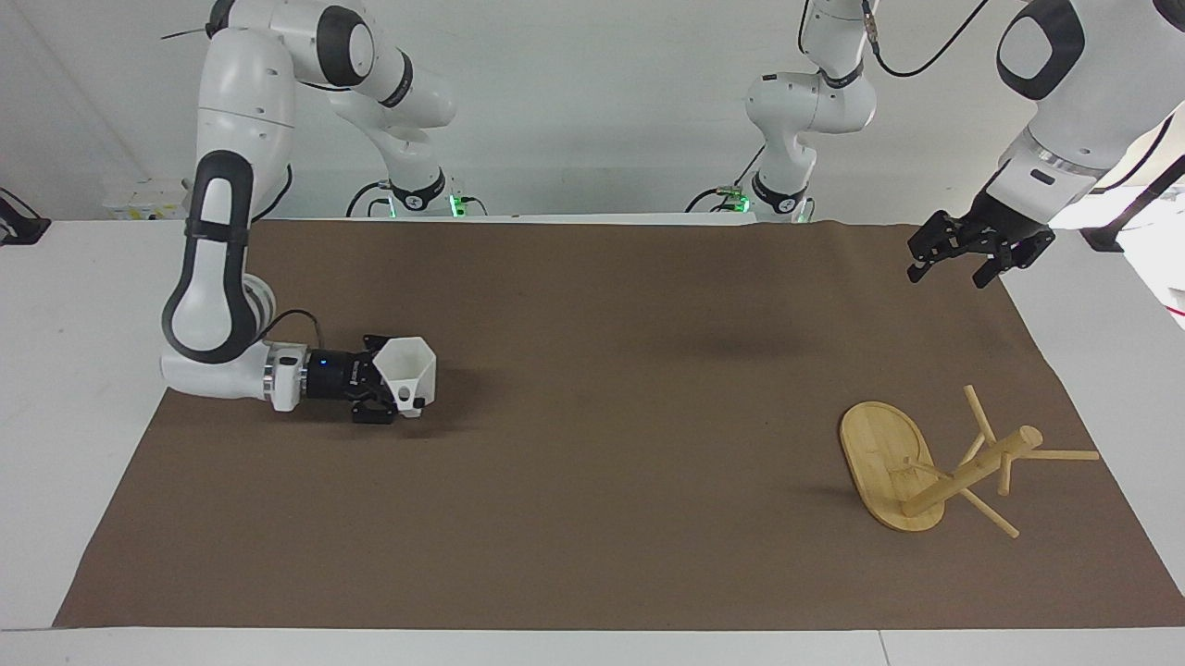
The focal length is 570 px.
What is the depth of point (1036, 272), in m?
1.189
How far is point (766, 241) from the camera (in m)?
1.214
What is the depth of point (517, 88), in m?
1.631
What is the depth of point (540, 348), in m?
1.052
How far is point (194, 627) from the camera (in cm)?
77.5
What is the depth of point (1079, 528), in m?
0.884
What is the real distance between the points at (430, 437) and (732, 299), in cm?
62.8
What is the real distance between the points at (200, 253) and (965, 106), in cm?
201.2
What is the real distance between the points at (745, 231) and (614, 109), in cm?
70.3
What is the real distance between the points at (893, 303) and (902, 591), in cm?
54.2
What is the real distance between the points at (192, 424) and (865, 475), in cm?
109.9
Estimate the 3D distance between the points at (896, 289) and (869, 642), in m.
0.668
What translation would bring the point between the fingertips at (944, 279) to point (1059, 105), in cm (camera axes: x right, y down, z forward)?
-1.4, -14.7, -19.9
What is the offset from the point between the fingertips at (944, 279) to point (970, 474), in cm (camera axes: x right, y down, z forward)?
2.7, 25.0, -1.0
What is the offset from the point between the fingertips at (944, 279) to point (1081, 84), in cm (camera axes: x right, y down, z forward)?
-1.3, -15.7, -22.2
